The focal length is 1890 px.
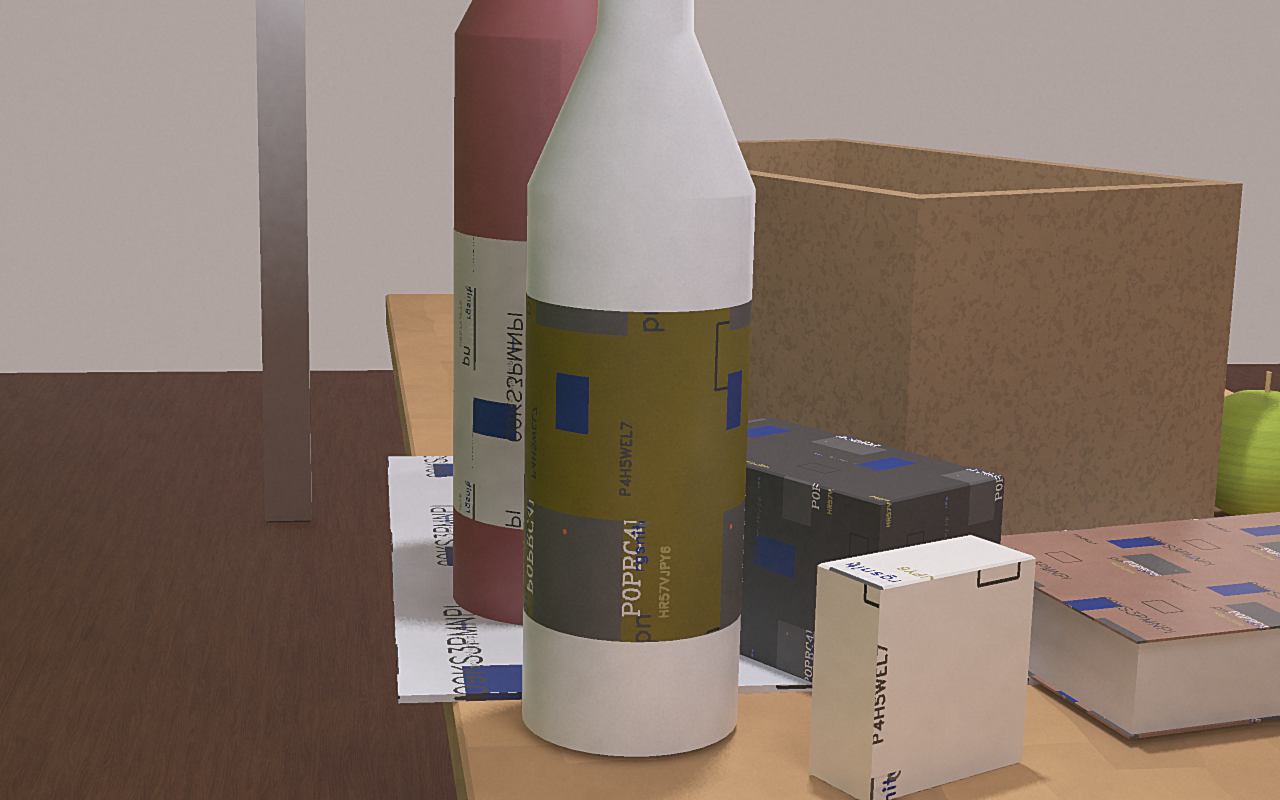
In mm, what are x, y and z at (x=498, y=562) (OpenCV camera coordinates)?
(-57, 65, 761)

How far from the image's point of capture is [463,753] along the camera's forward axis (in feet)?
2.105

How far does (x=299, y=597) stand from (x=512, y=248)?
8.743ft

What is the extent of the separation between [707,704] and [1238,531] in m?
0.278

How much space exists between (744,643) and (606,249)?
7.85 inches

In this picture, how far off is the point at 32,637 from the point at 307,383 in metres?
0.844

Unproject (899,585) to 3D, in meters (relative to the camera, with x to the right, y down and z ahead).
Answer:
(0.081, 0.058, 0.593)

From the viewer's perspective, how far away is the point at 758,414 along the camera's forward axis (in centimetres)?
88.7

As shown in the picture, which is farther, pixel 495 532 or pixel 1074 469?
pixel 1074 469

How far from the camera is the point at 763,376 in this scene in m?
0.881

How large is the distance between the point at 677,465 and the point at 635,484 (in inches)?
0.59

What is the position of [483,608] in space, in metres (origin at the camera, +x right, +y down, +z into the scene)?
(-0.064, 0.085, 0.770)

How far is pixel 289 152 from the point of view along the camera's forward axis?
363.1cm

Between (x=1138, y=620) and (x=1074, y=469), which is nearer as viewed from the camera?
(x=1138, y=620)

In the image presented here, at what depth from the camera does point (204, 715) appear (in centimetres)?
275.8

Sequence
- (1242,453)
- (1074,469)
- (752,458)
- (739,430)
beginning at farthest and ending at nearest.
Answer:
1. (1242,453)
2. (1074,469)
3. (752,458)
4. (739,430)

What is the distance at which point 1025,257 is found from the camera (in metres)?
0.819

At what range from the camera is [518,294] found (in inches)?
28.96

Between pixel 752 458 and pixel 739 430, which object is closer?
pixel 739 430

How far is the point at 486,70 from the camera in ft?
2.382

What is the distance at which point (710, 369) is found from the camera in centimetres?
61.3

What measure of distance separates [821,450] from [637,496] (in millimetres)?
150

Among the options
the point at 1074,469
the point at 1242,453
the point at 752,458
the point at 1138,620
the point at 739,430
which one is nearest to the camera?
the point at 739,430
